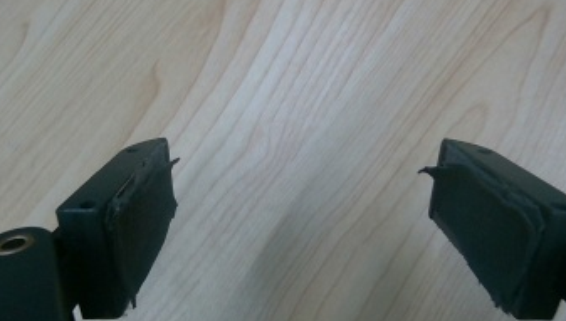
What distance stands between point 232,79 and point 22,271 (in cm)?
11.7

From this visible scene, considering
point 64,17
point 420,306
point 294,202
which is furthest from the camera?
point 64,17

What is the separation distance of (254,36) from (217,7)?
0.093ft

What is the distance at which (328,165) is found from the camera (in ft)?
0.451

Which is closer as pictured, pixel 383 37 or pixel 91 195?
pixel 91 195

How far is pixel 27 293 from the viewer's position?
2.17 inches

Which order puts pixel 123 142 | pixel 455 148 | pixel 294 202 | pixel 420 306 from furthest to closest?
pixel 123 142
pixel 294 202
pixel 420 306
pixel 455 148

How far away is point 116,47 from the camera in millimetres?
183

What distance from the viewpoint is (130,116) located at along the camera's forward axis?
0.166 metres

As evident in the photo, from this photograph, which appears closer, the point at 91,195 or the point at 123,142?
the point at 91,195

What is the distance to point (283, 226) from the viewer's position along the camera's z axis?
0.134 m

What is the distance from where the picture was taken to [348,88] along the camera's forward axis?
148 mm

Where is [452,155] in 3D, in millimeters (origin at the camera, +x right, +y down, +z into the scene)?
(44, -1, 95)

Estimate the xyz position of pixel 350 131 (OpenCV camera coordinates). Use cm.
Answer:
(2.6, -1.1, 14.1)

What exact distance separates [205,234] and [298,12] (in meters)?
0.106

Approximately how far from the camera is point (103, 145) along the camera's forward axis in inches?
6.46

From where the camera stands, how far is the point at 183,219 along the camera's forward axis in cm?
14.3

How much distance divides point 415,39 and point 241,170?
88 mm

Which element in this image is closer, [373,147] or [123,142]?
[373,147]

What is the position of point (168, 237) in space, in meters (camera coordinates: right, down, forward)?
(-0.045, 0.030, 0.141)

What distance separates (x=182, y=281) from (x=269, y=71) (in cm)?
9.3

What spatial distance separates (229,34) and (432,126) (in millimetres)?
99

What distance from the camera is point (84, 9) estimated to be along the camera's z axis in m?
0.199
